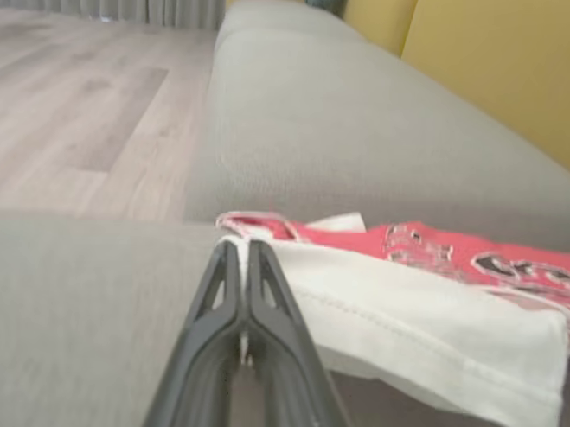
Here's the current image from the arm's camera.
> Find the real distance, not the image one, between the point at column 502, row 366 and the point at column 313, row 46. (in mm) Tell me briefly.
Roughly 1069mm in a straight line.
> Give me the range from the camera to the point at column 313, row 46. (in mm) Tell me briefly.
Around 1096mm.
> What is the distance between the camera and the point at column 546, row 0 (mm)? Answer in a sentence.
The depth is 822mm.
